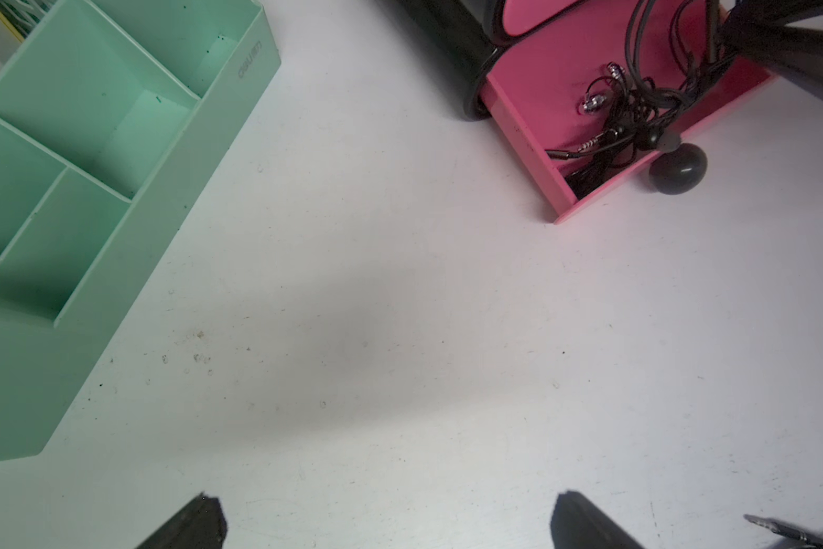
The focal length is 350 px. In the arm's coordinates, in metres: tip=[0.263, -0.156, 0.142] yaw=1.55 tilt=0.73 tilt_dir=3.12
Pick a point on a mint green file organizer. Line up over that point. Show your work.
Mint green file organizer: at (40, 213)
Going straight down, the gripper lands at: (390, 453)
Offset right in the image ≈ -0.193 m
Offset up in the image ≈ 0.126 m
Image right, in the arm's axes = (cos(yaw), sin(yaw)) = (cos(1.55), sin(1.55)) = (0.021, 1.000)
Image up, in the arm's axes = (-sin(yaw), cos(yaw)) = (-1.000, 0.021)
Move = offset right × image right + offset up × image up = -0.193 × (0.021, 1.000) + 0.126 × (-1.000, 0.021) = (-0.130, -0.190) m
Goal = tip + move = (0.263, -0.156) + (-0.130, -0.190) = (0.133, -0.346) m
Length of the move = √((-0.130)² + (-0.190)²) = 0.230 m
Already lined up (within 0.02 m)? 0.230 ≥ 0.02, so no
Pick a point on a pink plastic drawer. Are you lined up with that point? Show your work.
Pink plastic drawer: at (540, 77)
Going straight down, the gripper lands at: (390, 453)
Offset right in the image ≈ 0.119 m
Offset up in the image ≈ 0.256 m
Image right, in the arm's axes = (cos(yaw), sin(yaw)) = (cos(1.55), sin(1.55)) = (0.021, 1.000)
Image up, in the arm's axes = (-sin(yaw), cos(yaw)) = (-1.000, 0.021)
Move = offset right × image right + offset up × image up = 0.119 × (0.021, 1.000) + 0.256 × (-1.000, 0.021) = (-0.254, 0.124) m
Goal = tip + move = (0.263, -0.156) + (-0.254, 0.124) = (0.009, -0.032) m
Length of the move = √((-0.254)² + 0.124²) = 0.283 m
Lined up (within 0.02 m)? 0.283 ≥ 0.02, so no
